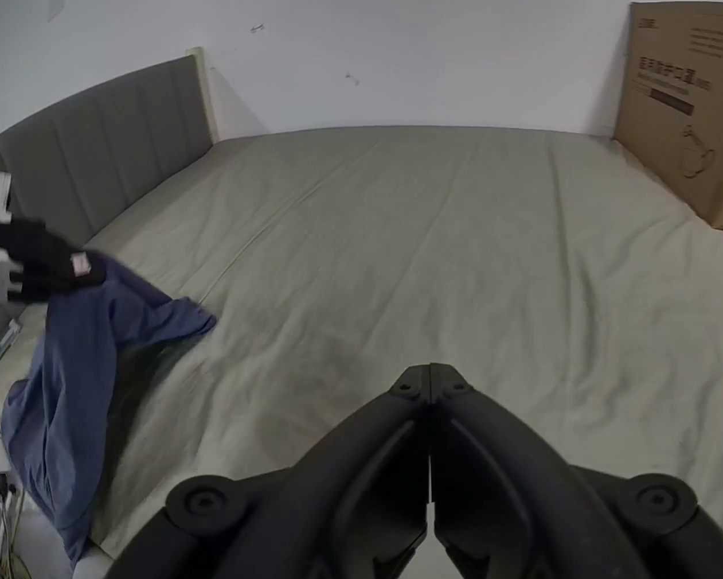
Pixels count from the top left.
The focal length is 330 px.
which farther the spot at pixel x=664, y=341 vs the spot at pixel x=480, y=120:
the spot at pixel x=480, y=120
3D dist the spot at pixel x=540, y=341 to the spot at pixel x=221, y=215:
62.0cm
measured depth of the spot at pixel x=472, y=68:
79.6cm
